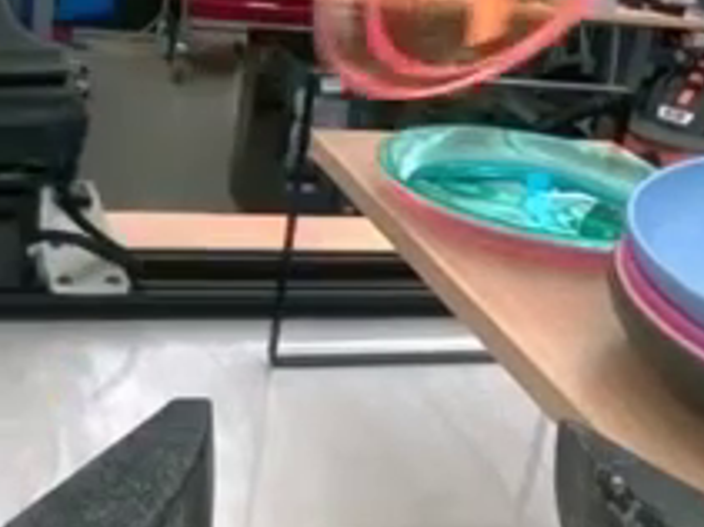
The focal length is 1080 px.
Compute the depth of the cyan plate located at (518,175) in camera coordinates. In inches, please. Reply in plain English.
Answer:
It's 22.1 inches away.
Guess how far the point at (118,238) is from the lens. In inches, please. Reply in plain English.
Answer:
It's roughly 29.0 inches from the lens.
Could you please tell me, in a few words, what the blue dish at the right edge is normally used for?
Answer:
Holding or serving food
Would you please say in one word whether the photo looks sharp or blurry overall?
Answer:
Blurry
Depth of the point at (141,108) from the viewer? In inches, please. Reply in plain English.
Answer:
It's about 141.5 inches away.
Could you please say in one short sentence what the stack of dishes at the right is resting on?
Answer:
The stack of dishes is resting on a wooden tabletop.
The point at (38,198) is how far from the camera? In inches, please. Reply in plain English.
Answer:
It's about 24.7 inches away.
